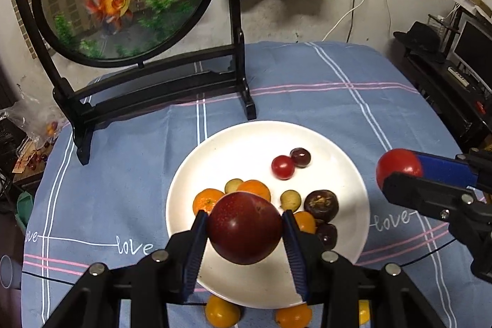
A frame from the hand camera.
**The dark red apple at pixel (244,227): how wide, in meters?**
0.039 meters

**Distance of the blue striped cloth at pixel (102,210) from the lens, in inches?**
11.1 inches

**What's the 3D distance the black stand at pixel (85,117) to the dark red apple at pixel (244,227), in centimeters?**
42.4 centimeters

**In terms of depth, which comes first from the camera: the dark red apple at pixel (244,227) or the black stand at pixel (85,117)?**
The dark red apple

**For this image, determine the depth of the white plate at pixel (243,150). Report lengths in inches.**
12.7 inches

